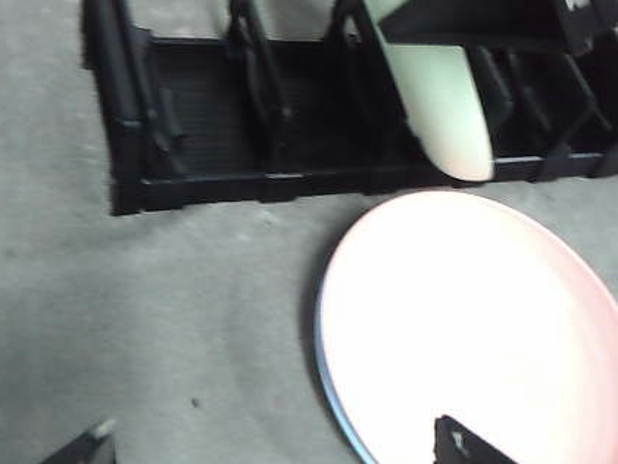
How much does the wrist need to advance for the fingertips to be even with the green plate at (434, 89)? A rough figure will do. About 22 cm.
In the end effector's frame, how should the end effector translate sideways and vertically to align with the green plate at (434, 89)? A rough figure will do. Right: 7 cm and up: 4 cm.
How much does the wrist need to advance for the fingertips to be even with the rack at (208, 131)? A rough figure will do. About 31 cm.
